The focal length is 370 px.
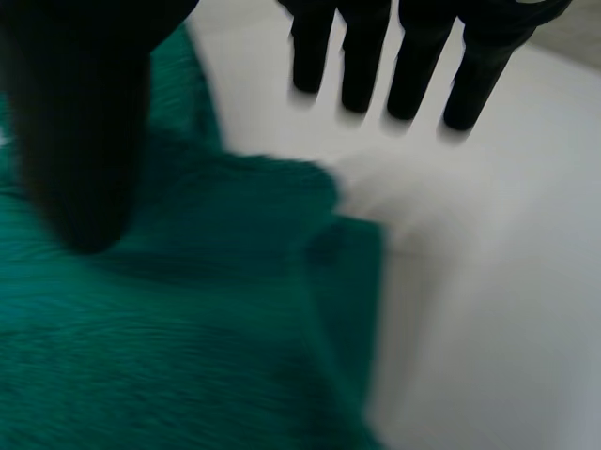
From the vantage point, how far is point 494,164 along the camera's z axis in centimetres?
28.3

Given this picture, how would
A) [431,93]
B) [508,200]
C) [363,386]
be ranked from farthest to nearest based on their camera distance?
[431,93] → [508,200] → [363,386]

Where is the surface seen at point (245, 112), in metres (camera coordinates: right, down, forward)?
(-0.039, -0.082, 0.279)

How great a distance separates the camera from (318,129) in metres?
0.279

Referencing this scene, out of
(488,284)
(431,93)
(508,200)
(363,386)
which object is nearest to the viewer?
(363,386)

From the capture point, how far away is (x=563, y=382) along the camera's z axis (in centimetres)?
16.9

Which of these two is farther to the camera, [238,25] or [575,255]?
[238,25]

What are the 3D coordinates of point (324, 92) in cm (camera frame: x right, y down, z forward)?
(2.3, -11.2, 32.0)

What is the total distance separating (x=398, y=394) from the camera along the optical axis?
155mm

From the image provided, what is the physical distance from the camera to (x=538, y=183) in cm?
27.5

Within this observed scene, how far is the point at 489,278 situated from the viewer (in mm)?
204

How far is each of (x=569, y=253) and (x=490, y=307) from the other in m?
0.082

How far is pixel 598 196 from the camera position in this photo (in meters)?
0.276

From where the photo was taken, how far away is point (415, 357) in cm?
16.7

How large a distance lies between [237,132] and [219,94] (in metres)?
0.054

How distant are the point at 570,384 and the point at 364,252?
0.366 feet

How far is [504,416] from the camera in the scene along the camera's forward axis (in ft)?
0.506

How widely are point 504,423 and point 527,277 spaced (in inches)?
3.53

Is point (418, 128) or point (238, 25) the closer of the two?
point (418, 128)

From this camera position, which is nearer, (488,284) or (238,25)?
(488,284)

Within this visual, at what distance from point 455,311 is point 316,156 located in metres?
0.133

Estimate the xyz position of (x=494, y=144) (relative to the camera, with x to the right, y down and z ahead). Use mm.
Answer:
(163, -64, 305)

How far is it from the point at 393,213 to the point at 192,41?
0.260 m
